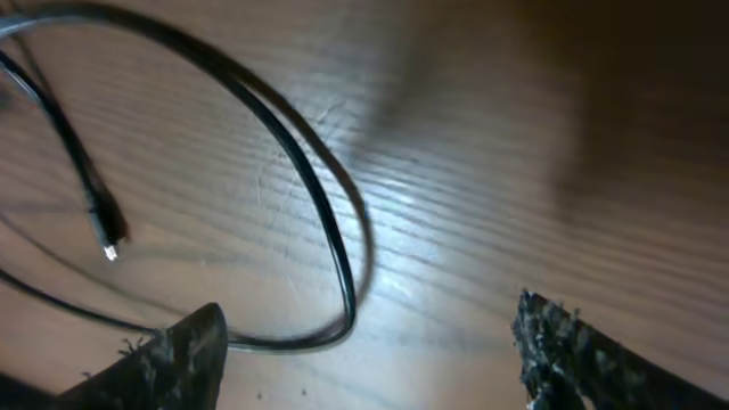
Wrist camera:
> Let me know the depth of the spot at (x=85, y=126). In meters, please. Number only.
0.149
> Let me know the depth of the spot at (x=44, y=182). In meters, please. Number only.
0.172
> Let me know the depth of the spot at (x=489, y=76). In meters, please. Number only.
0.101
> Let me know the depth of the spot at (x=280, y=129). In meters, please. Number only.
0.125
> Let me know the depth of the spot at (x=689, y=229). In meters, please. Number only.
0.105
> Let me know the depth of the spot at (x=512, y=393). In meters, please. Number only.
0.154
